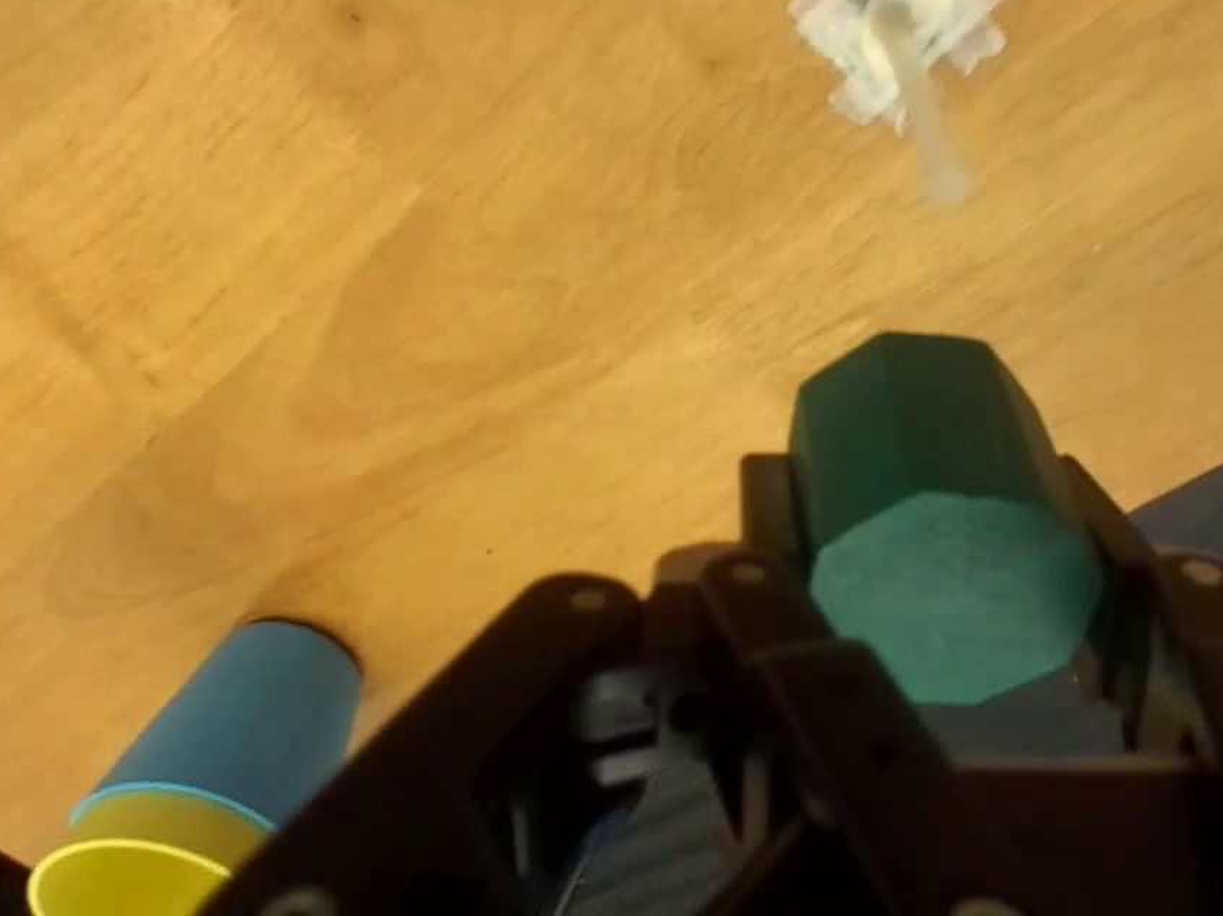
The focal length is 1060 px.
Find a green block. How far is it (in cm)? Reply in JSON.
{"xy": [956, 572], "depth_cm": 13.1}
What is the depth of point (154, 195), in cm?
30.6
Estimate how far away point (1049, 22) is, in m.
0.265
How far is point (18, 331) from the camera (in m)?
0.334
